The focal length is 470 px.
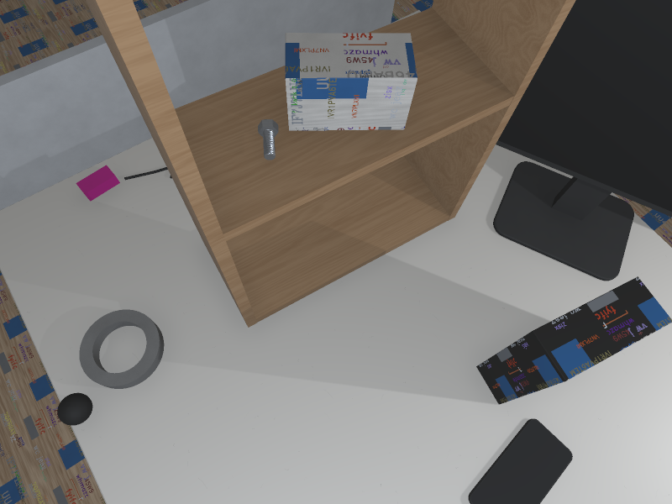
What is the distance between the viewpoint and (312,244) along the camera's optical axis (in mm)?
780

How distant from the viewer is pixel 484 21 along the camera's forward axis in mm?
539

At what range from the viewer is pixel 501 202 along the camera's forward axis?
83.8cm

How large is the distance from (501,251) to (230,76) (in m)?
0.654

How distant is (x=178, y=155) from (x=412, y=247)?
1.732 ft

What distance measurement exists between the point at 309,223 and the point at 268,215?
32.0cm

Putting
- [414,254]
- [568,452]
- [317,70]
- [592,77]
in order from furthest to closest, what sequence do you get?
1. [414,254]
2. [568,452]
3. [592,77]
4. [317,70]

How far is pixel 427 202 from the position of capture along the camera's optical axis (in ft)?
2.698

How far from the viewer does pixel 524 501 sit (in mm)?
641

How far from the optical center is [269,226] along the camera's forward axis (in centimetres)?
79.0

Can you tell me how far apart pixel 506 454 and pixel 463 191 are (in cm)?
38.8

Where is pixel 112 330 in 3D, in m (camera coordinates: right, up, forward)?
(-0.340, -0.119, 0.719)

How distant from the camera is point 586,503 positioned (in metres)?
0.651

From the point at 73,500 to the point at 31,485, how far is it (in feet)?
0.448

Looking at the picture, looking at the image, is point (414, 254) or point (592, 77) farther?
point (414, 254)

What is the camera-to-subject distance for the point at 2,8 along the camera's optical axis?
222.2 cm

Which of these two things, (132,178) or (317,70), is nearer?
(317,70)

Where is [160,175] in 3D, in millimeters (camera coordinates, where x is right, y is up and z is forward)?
(-312, 136, 842)

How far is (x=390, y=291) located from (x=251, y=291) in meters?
0.221

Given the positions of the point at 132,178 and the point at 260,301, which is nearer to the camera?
the point at 260,301

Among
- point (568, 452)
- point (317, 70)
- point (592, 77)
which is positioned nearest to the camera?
point (317, 70)

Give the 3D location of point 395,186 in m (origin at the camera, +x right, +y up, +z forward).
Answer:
(0.104, 0.114, 0.833)

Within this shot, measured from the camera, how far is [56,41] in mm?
2150
